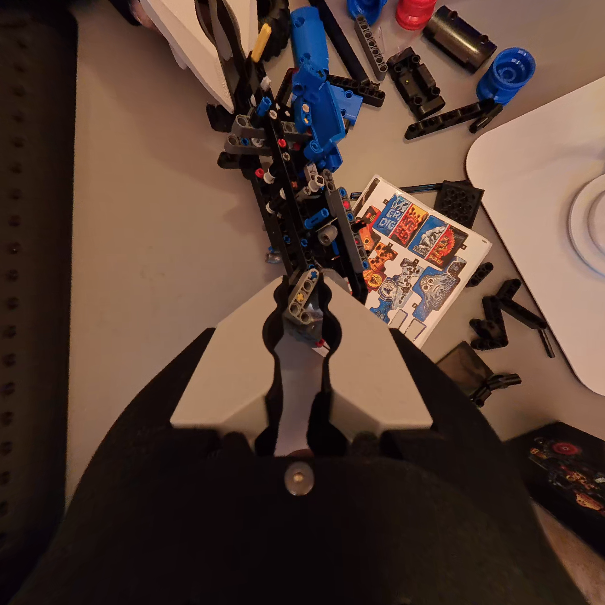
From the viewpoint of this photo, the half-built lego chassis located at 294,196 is 15 cm away.
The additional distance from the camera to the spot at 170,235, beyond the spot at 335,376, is 14 cm.
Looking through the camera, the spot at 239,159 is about 16 cm away.
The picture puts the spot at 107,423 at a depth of 21 cm.
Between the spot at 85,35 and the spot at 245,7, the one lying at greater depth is the spot at 85,35.
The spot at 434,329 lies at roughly 20 cm from the camera.
